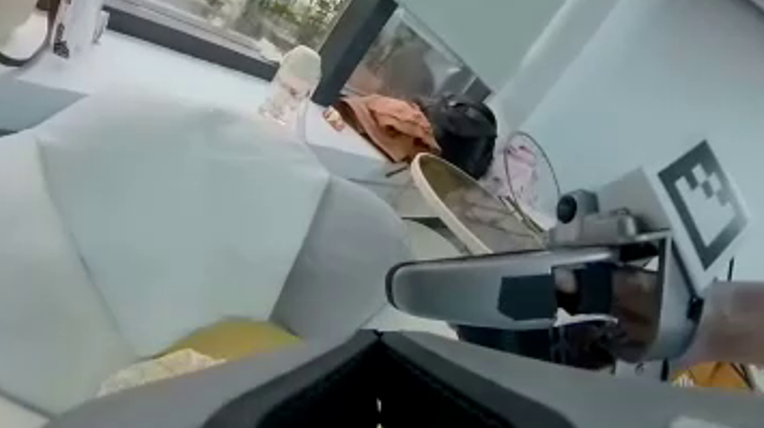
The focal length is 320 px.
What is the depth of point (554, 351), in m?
0.153
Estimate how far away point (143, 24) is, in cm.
61.9
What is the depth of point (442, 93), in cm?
178.3
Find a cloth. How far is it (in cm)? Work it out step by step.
Location: (392, 125)
Edge pixels: (362, 95), (424, 152)
Size in the image = √((424 - 362)² + (152 - 95)²) = 84 px
Real size ≈ 30.1 cm
Distance = focal length × real size / size in the image = 320 × 30.1 / 84 = 114.7 cm
